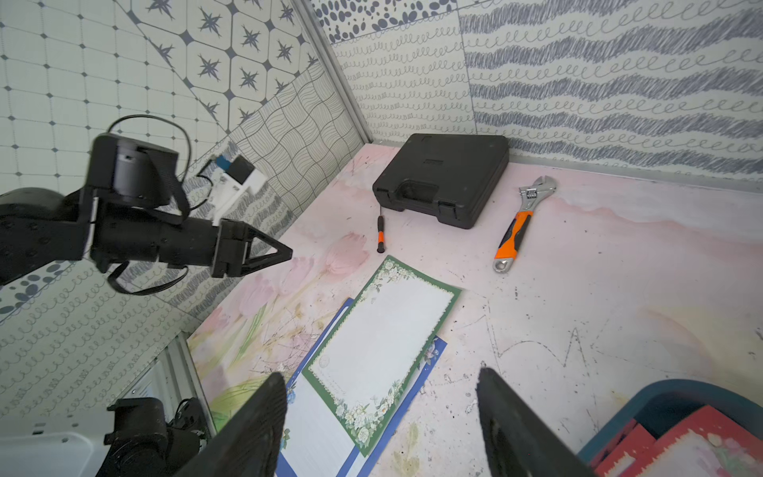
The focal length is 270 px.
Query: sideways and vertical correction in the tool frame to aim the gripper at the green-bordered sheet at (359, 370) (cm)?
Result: 3.2 centimeters to the left, then 27.7 centimeters down.
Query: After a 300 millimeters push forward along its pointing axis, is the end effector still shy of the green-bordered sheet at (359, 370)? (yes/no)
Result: No.
